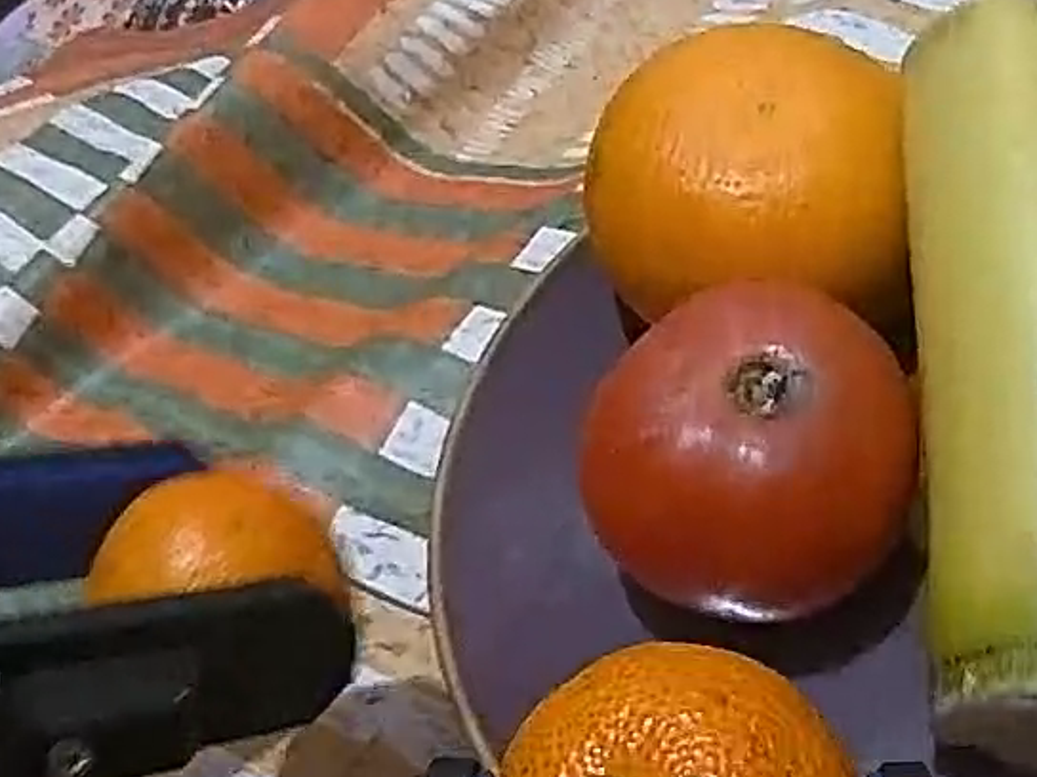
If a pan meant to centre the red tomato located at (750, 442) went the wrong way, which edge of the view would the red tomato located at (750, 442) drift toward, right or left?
right
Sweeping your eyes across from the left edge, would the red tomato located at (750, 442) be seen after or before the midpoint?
after
